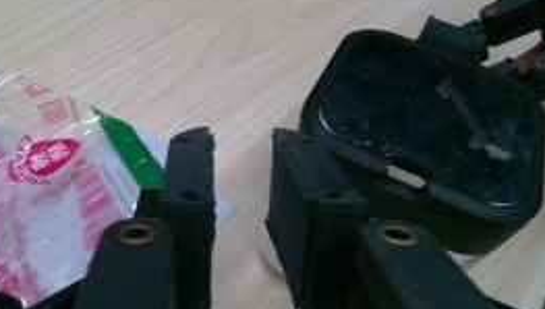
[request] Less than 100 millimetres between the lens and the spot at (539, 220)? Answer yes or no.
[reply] no
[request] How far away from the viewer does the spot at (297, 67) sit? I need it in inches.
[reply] ~11.9 inches
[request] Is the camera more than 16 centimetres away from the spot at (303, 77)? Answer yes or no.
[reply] yes
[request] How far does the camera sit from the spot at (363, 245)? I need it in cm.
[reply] ~7.6 centimetres
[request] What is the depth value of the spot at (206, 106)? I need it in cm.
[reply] ~26.3 centimetres
